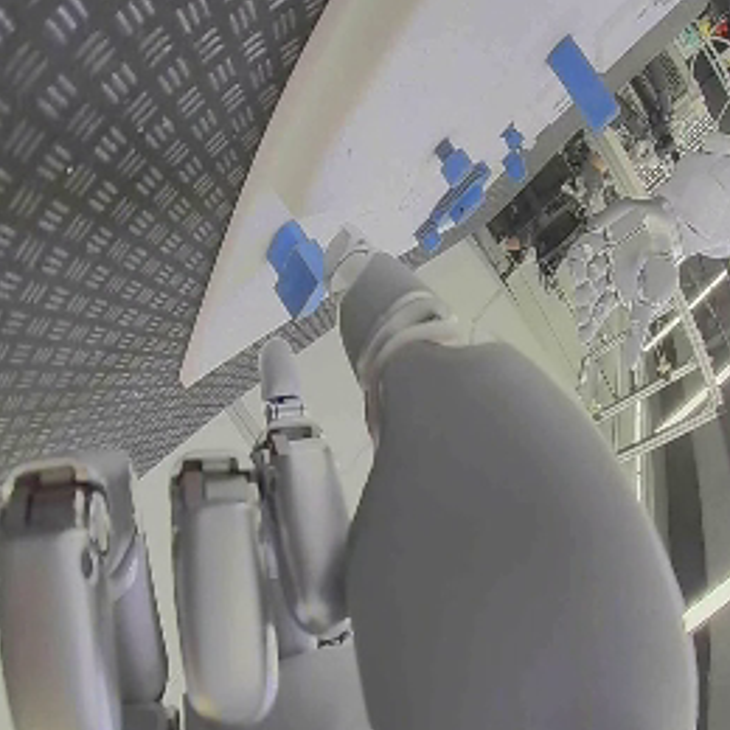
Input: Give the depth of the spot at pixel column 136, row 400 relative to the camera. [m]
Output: Roughly 0.160 m from the viewpoint.
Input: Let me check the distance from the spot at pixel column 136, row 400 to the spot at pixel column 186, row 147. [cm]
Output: That's roughly 11.4 cm.
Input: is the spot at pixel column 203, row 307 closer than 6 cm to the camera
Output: no
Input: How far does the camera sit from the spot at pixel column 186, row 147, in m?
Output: Roughly 0.084 m.
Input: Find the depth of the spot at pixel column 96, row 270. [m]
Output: Its depth is about 0.087 m.
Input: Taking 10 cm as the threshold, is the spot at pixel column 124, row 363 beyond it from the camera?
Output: yes
